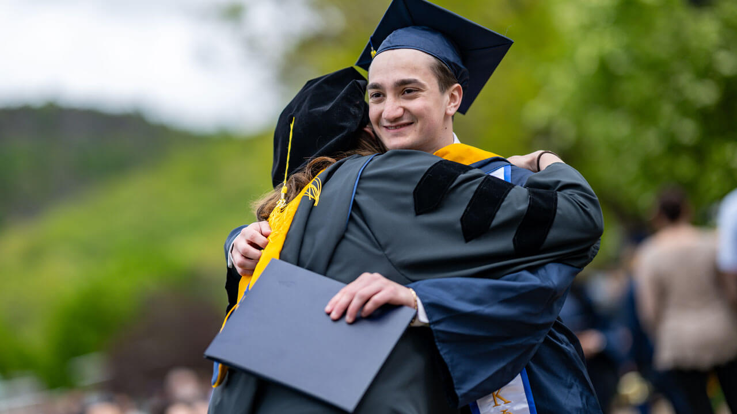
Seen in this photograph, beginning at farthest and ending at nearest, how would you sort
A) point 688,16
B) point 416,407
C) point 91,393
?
point 91,393 > point 688,16 > point 416,407

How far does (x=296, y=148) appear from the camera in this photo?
2773mm

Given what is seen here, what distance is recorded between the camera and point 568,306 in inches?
295

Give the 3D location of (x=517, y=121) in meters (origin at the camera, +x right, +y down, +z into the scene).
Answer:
(3.42, -1.97, 16.78)

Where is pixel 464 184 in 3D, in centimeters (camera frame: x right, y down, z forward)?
(31, -7, 234)

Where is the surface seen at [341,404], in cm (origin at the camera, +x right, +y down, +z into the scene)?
(-8, 54, 202)

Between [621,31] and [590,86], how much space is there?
1.36 m

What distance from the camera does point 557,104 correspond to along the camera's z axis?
43.7ft

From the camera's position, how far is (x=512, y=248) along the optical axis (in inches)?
91.2

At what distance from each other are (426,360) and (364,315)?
11.5 inches

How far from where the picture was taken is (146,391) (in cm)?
1848

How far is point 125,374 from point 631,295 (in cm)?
1779

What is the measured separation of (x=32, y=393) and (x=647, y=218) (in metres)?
28.3

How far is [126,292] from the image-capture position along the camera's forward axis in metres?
42.9

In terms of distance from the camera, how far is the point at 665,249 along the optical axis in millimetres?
5633

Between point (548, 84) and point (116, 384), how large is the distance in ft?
44.1

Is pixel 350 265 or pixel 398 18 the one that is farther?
pixel 398 18

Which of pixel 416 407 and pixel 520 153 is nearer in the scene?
pixel 416 407

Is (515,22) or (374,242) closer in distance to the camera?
(374,242)

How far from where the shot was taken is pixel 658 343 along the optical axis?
220 inches

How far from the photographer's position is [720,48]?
383 inches

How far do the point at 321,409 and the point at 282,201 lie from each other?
793 mm

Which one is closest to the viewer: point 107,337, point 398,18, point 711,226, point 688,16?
point 398,18
